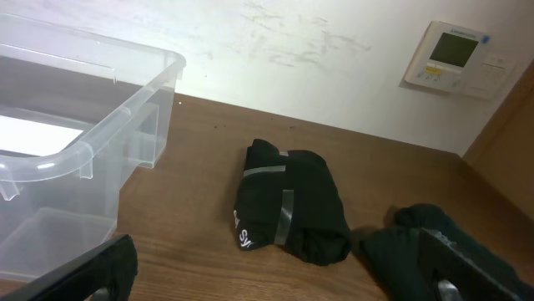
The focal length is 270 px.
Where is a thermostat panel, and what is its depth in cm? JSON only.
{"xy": [455, 57], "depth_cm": 55.3}
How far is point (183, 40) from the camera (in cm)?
54.2
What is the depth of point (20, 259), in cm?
20.6
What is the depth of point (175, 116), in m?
0.507
